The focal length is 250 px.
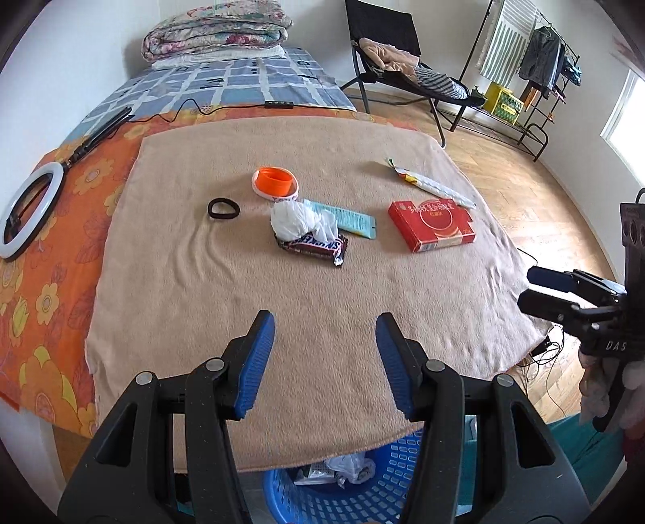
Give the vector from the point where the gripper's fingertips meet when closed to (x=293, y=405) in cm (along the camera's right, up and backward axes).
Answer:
(-2.6, -9.7, -5.7)

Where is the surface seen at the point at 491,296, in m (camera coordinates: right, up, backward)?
(0.245, -0.061, -0.300)

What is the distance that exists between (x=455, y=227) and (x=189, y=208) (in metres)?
0.369

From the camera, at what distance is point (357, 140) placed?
1.447 ft

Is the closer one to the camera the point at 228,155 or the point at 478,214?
the point at 228,155

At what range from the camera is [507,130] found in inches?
73.66

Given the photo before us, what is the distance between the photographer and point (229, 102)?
1.748ft

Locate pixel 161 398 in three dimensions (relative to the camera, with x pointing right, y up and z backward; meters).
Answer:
(-0.052, -0.046, -0.057)

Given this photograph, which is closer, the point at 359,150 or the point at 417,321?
the point at 417,321

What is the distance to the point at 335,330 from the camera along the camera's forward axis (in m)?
0.234

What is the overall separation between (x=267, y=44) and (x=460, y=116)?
4.376ft

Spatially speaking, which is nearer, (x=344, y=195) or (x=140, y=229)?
(x=140, y=229)

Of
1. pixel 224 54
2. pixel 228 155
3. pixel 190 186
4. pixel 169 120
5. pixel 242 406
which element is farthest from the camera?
pixel 224 54

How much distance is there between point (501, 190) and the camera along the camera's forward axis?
1.146 metres

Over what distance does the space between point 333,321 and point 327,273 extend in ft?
0.177

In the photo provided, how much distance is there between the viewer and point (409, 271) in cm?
29.0

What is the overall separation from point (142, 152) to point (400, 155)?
48.9 centimetres

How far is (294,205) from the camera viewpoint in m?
0.262

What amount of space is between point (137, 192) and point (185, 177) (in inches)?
3.13

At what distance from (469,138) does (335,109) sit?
4.985 ft

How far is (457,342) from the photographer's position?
0.250 m

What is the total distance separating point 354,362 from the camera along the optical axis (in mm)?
220

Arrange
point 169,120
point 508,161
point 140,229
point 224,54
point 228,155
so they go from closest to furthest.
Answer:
1. point 140,229
2. point 228,155
3. point 169,120
4. point 224,54
5. point 508,161

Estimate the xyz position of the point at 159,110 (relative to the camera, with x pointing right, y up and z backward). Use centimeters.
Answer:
(-45.1, 39.6, -48.6)

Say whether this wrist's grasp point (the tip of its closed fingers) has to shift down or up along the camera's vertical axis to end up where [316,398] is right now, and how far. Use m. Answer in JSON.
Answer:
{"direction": "down", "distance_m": 0.093}

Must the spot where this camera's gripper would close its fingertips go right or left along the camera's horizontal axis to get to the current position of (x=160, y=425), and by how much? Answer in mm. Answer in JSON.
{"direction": "left", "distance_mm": 49}

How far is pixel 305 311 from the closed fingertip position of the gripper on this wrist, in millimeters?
110
